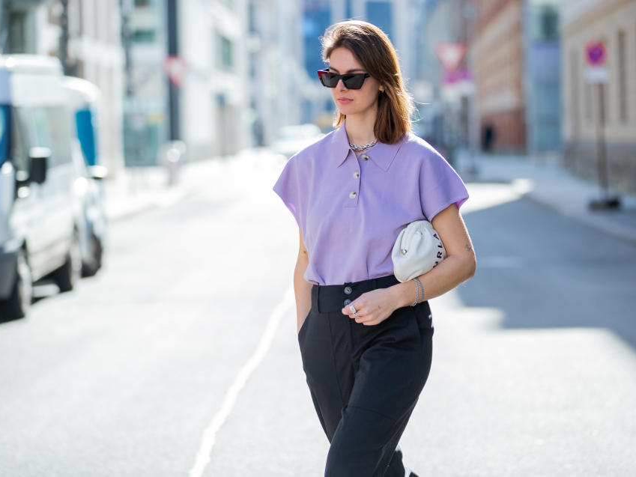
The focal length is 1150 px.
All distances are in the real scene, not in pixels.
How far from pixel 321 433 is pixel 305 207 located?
2507 millimetres

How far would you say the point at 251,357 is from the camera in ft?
26.6

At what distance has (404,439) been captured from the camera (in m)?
5.79

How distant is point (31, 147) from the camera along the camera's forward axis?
11188 mm

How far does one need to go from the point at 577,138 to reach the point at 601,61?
55.9 feet

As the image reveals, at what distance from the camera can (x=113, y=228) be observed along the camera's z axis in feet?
68.6

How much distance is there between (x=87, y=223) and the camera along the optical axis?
13.5 meters

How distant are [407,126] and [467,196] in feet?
0.93

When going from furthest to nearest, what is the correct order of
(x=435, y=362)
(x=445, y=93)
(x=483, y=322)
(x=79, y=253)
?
1. (x=445, y=93)
2. (x=79, y=253)
3. (x=483, y=322)
4. (x=435, y=362)

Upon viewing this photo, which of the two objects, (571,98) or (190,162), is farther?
(190,162)

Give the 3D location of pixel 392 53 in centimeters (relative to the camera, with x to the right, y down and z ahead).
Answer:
(23, -56, 350)

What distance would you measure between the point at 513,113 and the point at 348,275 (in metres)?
57.1

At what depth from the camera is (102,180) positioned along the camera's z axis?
14.7 meters

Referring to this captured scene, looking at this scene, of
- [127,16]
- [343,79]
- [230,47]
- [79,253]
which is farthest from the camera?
[230,47]

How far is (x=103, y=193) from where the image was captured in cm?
1465

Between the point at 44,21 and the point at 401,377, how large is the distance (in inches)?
1109

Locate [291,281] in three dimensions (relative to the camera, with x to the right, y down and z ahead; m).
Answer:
(-0.29, 0.47, 12.55)

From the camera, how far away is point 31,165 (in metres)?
10.5

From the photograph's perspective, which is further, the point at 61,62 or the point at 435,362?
the point at 61,62

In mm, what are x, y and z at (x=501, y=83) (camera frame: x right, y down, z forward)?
(10196, -8614, 63809)

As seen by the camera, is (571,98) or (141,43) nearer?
(571,98)

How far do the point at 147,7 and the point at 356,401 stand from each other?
1943 inches

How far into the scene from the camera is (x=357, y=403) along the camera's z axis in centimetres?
331
